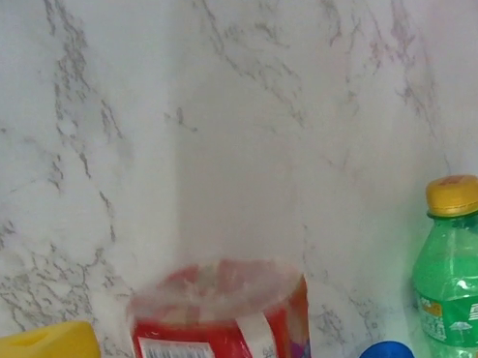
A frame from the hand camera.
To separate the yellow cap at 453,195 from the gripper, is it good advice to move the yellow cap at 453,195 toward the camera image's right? Yes.
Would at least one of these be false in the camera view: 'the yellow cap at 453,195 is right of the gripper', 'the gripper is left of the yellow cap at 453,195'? No.
